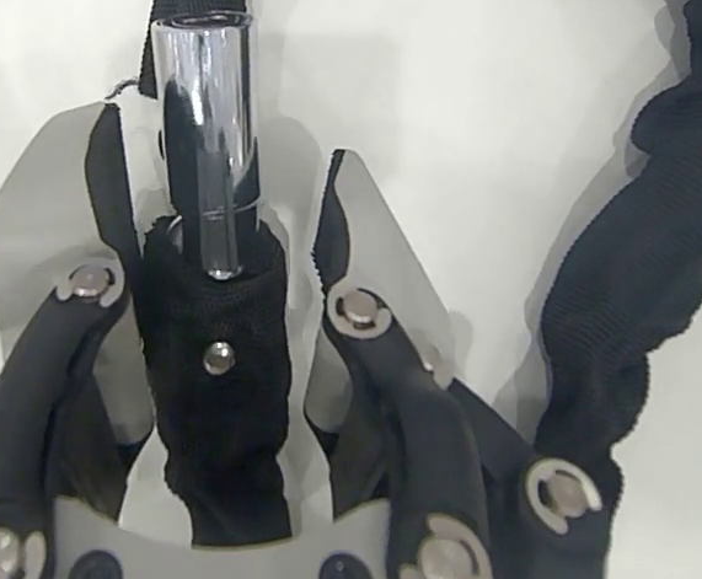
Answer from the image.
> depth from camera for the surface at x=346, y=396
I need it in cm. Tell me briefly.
The depth at the surface at x=346, y=396 is 8.8 centimeters.
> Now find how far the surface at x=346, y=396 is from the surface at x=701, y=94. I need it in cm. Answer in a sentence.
The 3D distance between the surface at x=701, y=94 and the surface at x=346, y=396 comes to 9.9 centimeters.
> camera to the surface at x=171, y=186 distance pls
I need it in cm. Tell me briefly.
The surface at x=171, y=186 sits 10.2 centimeters from the camera.
